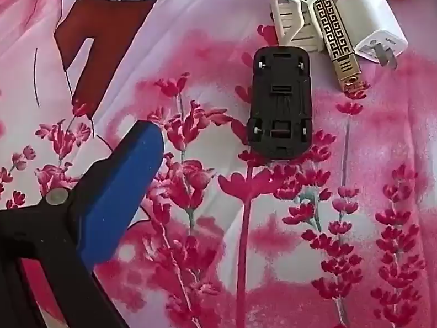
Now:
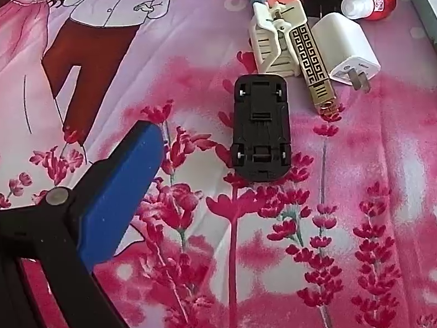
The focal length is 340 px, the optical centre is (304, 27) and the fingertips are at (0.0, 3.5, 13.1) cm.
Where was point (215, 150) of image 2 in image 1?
[230, 125]
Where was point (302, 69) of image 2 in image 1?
[325, 43]
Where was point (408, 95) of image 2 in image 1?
[436, 74]
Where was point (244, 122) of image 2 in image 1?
[263, 96]
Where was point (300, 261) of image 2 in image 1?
[317, 248]
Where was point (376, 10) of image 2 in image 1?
out of view
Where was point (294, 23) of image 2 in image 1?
out of view
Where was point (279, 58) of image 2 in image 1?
[302, 31]
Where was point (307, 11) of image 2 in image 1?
out of view
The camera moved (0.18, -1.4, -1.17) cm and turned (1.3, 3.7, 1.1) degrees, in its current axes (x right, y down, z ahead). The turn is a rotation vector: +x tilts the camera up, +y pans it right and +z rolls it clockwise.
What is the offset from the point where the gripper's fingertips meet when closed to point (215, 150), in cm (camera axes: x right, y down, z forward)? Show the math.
Match in image 1: (230, 125)
Lens distortion: too large to triangulate
Depth by eye ≈ 20.0 cm
Right of the camera ≈ -5.6 cm
Down from the camera ≈ 7.8 cm
Offset = (right, down, depth) − fingertips = (-5.6, 7.8, 20.0) − (0.0, 3.5, 13.1) = (-5.6, 4.3, 6.9) cm
Between the fingers? no
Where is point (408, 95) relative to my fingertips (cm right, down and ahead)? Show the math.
Match in image 1: (436, 74)
Lens distortion: small
Corrected for the turn = (436, 74) rotated by (-1.3, -3.7, -1.1) degrees = (413, 78)
Disparity in y = 78 − 95 = -17 px
Pixels from centre = 78 − 27 = 51 px
Depth = (focal length × move down − pixels from centre × move ahead) / disparity = (340 × (-1.4) − 51 × (-1.17)) / (-17) = (-476 − (-59.67)) / (-17) = -416.33 / (-17) = 24.5 cm
Right of the camera ≈ 7.9 cm
Down from the camera ≈ 5.1 cm
Offset = (right, down, depth) − fingertips = (7.9, 5.1, 24.5) − (0.0, 3.5, 13.1) = (7.9, 1.6, 11.4) cm
Between the fingers? no
